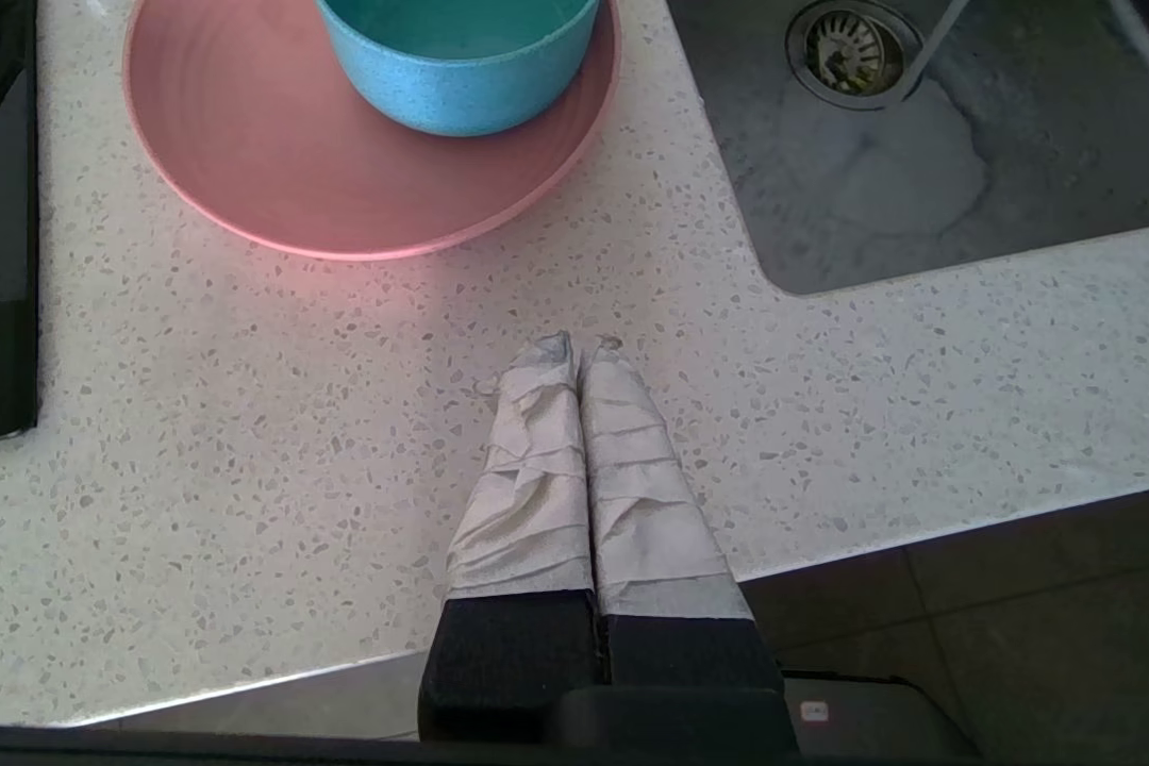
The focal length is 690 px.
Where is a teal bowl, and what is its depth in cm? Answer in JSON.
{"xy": [460, 65], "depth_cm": 25.3}
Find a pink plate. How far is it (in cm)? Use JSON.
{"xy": [342, 187], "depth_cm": 28.8}
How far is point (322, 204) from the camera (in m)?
0.281
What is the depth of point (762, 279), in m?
0.291
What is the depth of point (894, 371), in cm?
28.0
